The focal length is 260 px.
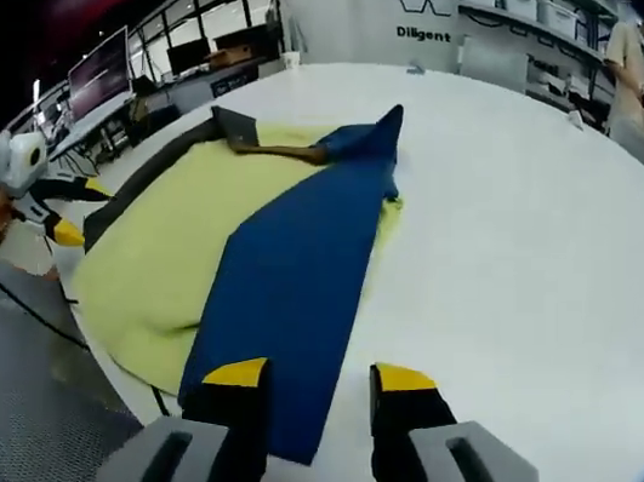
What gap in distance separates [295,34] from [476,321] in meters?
2.792

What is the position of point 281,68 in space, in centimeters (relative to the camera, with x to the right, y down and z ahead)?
(-40.8, -185.1, 226.0)

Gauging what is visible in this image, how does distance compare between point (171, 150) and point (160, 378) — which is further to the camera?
point (171, 150)

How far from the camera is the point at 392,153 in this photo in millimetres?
271

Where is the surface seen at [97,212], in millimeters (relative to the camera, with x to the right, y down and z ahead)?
(-342, -47, 278)

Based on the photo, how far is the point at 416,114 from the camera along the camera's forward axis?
1.321 ft

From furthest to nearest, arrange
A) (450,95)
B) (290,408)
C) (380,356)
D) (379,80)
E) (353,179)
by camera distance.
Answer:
1. (379,80)
2. (450,95)
3. (353,179)
4. (380,356)
5. (290,408)

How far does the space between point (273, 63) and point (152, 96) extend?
139.7 centimetres

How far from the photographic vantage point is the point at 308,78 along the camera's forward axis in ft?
2.348

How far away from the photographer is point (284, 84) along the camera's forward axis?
68.2 cm

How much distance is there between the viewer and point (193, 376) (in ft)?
0.421

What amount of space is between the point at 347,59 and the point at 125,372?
2790 millimetres

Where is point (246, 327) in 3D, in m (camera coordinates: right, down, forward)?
(-0.047, 0.054, 0.149)

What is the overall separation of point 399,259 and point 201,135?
0.381 metres

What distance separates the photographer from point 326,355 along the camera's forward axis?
0.139 meters

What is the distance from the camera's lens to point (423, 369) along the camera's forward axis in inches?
5.11

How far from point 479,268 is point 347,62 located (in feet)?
8.787

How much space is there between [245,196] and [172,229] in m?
0.087

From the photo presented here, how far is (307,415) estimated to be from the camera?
11.6cm

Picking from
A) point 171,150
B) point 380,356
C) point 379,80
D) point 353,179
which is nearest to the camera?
point 380,356

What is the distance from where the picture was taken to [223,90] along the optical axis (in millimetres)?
1887

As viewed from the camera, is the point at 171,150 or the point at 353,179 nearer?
the point at 353,179

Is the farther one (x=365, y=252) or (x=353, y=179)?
(x=353, y=179)
